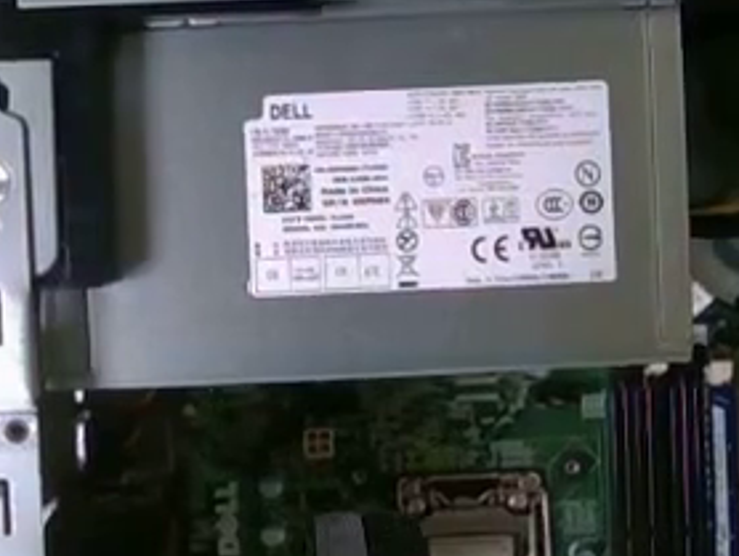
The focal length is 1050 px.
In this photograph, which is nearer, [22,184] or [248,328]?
[22,184]

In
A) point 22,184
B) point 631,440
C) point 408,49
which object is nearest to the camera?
point 22,184

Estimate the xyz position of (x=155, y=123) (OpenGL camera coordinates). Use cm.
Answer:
(-4.5, 3.3, -21.8)

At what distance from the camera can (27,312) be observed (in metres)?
0.205

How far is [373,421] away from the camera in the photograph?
1.221ft

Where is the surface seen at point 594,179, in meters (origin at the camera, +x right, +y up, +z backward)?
(0.047, 0.021, -0.228)

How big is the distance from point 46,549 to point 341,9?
0.414 ft

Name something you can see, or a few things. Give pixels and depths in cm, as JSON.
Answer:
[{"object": "ram", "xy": [724, 472], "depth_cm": 36.0}, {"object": "motherboard", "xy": [229, 488], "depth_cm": 37.0}, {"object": "power supply", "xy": [373, 206], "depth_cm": 22.4}, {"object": "processor socket", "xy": [466, 546], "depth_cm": 37.4}]

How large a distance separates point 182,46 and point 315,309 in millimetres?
62

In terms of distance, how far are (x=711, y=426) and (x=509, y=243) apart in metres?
0.173

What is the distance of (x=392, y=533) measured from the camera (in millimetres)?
163

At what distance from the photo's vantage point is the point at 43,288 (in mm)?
209

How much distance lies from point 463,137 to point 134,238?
0.073 metres

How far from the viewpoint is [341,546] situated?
157mm

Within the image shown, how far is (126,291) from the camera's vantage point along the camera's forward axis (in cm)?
22.0

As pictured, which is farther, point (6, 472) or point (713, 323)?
point (713, 323)

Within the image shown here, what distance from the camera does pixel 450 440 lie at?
1.233 feet

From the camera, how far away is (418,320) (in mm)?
227
